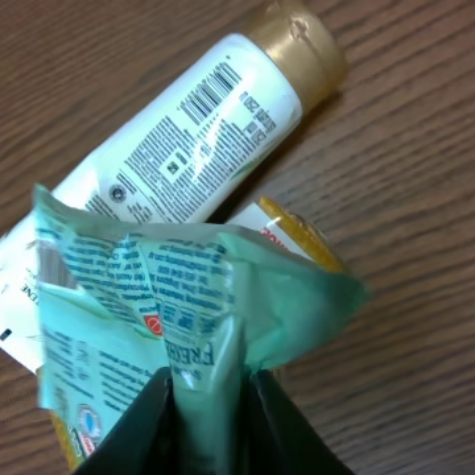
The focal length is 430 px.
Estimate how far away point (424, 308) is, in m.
0.20
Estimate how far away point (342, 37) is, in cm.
21.0
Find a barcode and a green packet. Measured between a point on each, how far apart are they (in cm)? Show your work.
Barcode: at (218, 85), depth ≈ 17.2 cm
Green packet: at (194, 298), depth ≈ 8.3 cm
Offset in the image plane ≈ 7.3 cm
Depth offset = 17.2 − 8.3 = 8.9 cm
Distance = √(offset in the image plane² + depth offset²) = √(7.3² + 8.9²) = 11.5 cm
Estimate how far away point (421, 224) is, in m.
0.20
